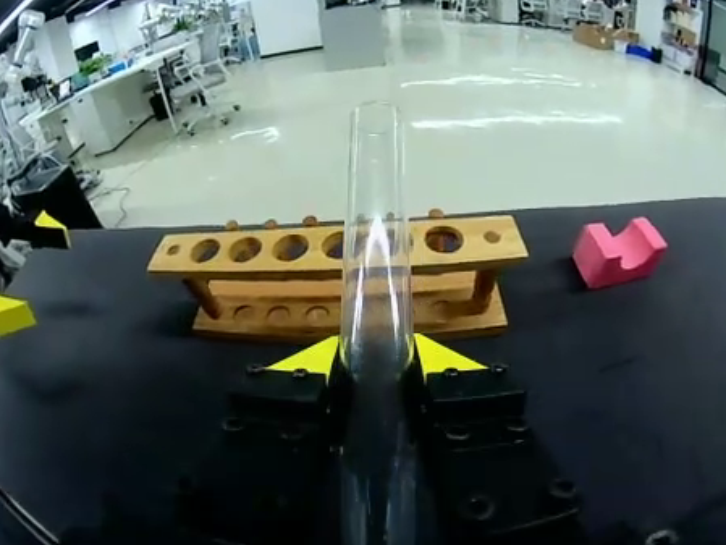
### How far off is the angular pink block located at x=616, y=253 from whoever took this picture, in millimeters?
Measured from the camera, the angular pink block located at x=616, y=253 is 218 mm away.

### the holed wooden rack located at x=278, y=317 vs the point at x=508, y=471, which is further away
In this photo, of the holed wooden rack located at x=278, y=317 and the point at x=508, y=471, the more distant one is the holed wooden rack located at x=278, y=317.

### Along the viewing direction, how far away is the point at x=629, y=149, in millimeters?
The camera is separated from the point at x=629, y=149 by 1760 mm.

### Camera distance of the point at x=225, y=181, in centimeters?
The point at x=225, y=181 is at a depth of 192.6 cm.

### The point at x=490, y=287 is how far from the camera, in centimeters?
The point at x=490, y=287 is at a depth of 21.5 cm.

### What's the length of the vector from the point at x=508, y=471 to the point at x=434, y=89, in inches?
Between the point at x=508, y=471 and the point at x=434, y=89, the distance is 120.2 in.

